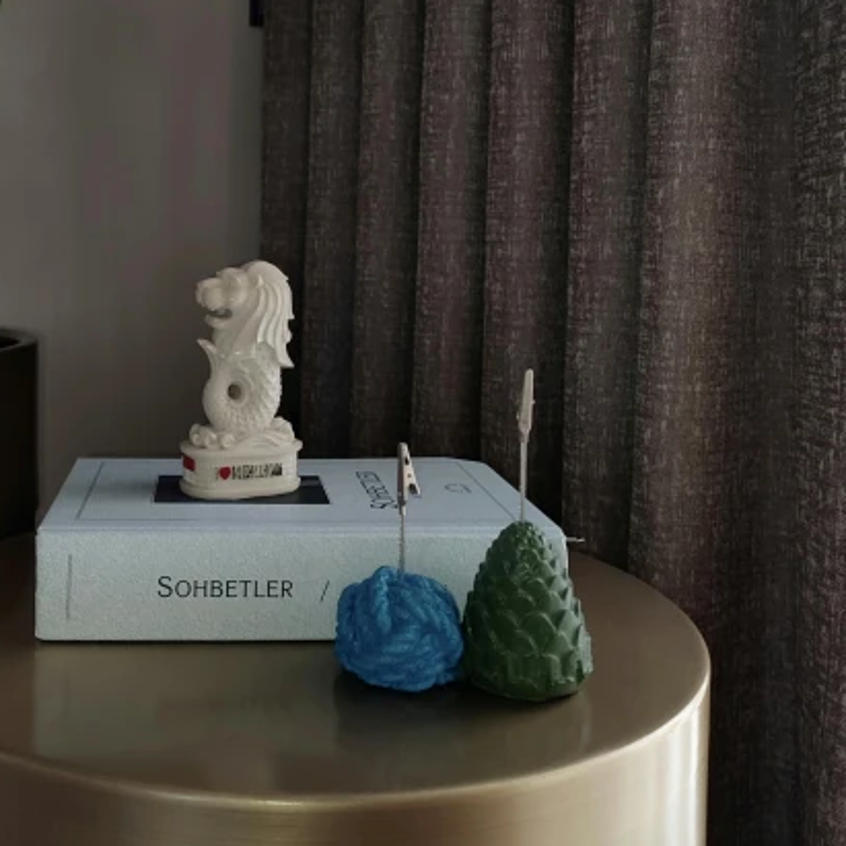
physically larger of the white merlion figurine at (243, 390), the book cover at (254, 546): The book cover.
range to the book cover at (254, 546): 71cm.
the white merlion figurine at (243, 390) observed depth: 80cm.
